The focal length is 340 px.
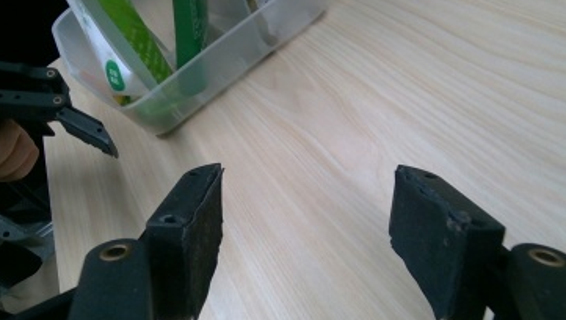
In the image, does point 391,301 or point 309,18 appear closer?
point 391,301

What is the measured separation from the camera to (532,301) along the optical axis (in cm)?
5.5

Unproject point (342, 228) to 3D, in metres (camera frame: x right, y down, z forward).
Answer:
(0.037, 0.042, 0.213)

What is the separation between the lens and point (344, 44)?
1.008 ft

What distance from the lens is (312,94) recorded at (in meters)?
0.285

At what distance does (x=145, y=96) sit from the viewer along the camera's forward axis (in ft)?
0.900

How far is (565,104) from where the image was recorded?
20.8 centimetres

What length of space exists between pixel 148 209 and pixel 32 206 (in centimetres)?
123.7

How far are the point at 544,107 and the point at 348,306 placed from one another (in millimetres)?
169

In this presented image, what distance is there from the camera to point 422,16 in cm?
29.2

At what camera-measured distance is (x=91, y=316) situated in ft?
0.166

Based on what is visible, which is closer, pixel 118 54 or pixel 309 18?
pixel 118 54

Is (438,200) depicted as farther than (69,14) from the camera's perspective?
No

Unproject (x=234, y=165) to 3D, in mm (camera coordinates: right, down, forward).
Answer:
(-39, 4, 272)

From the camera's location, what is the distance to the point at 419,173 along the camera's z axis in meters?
0.095

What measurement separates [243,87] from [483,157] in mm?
207

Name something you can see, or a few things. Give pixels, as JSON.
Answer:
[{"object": "clear plastic tray", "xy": [201, 76]}]

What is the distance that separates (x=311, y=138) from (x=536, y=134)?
0.140 meters
